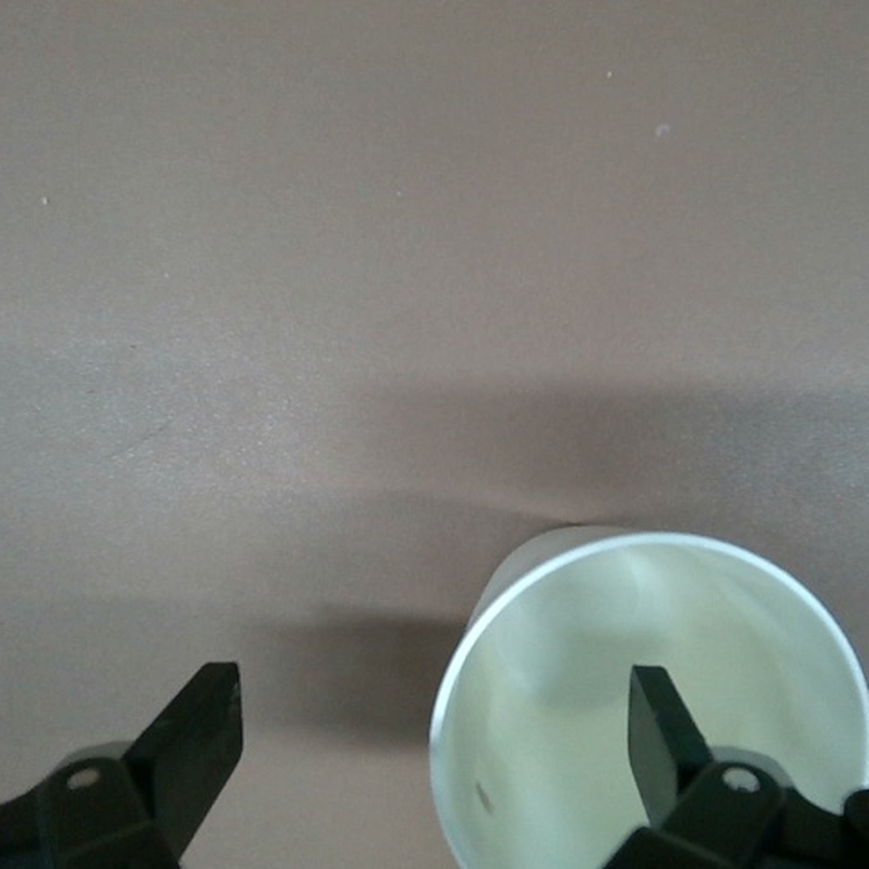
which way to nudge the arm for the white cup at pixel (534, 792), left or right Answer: right
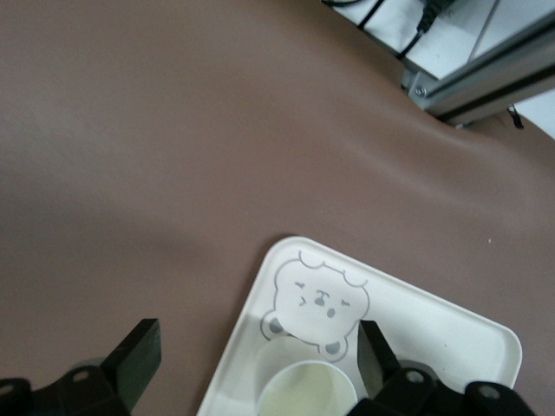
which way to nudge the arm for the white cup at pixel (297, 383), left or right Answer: right
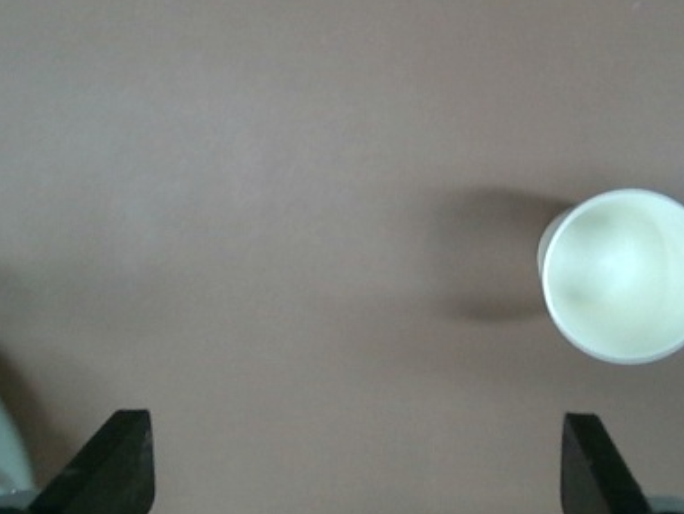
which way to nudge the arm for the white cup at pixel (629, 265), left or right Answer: right
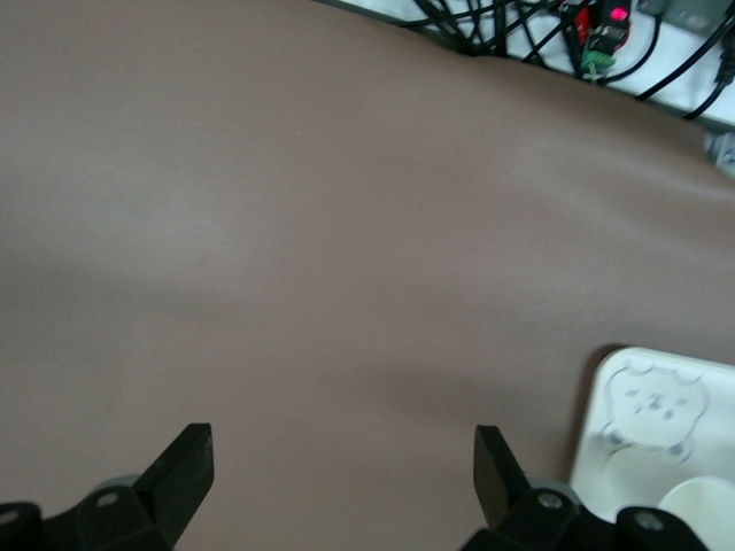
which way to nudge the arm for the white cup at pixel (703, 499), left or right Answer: right
